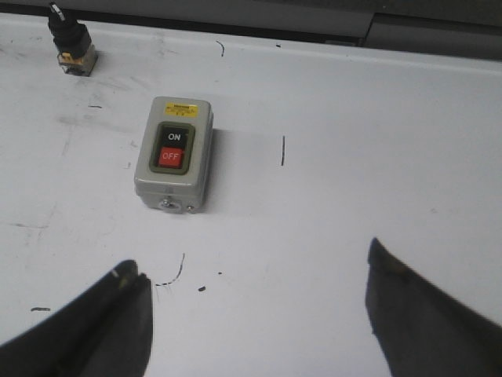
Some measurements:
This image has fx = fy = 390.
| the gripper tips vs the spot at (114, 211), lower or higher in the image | lower |
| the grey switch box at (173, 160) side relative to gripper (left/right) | left |
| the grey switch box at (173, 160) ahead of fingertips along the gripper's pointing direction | 21.4 cm |
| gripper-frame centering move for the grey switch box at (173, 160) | left 6.8 cm, down 2.9 cm |
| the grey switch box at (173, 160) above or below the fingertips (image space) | above |
